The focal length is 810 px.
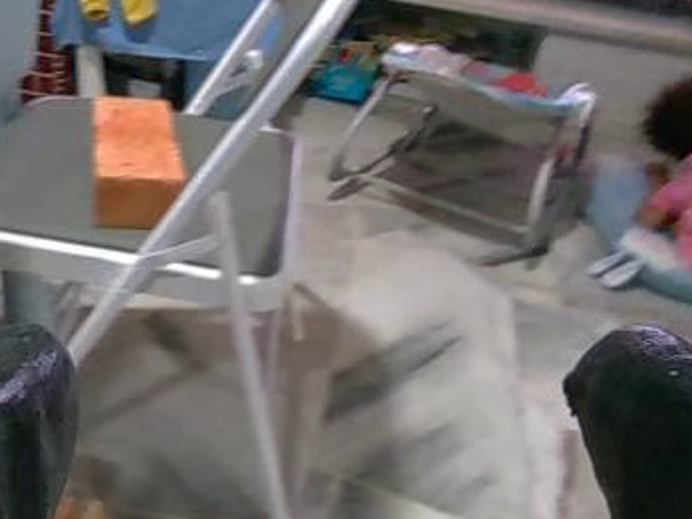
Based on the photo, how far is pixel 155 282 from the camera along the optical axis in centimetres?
84.1

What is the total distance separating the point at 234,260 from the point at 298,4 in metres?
0.256

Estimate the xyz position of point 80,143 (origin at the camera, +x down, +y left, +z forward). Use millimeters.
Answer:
(-146, 334, 996)

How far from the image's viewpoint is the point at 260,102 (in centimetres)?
72.5

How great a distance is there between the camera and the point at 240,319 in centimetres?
84.9

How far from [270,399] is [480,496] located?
1.147ft

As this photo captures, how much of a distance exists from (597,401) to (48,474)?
0.065 metres

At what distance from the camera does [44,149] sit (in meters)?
0.967

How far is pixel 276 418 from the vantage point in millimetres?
1227

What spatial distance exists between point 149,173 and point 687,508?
821 millimetres

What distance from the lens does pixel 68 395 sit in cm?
9.8

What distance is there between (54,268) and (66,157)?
0.192m

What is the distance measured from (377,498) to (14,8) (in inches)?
31.53

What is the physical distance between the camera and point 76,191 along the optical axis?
90.5 cm

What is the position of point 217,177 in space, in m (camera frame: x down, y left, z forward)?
(-0.077, 0.123, 0.758)

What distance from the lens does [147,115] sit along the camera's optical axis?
3.158ft

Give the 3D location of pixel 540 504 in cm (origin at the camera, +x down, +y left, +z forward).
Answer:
(35.4, -27.8, 117.1)

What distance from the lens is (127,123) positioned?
0.934 meters
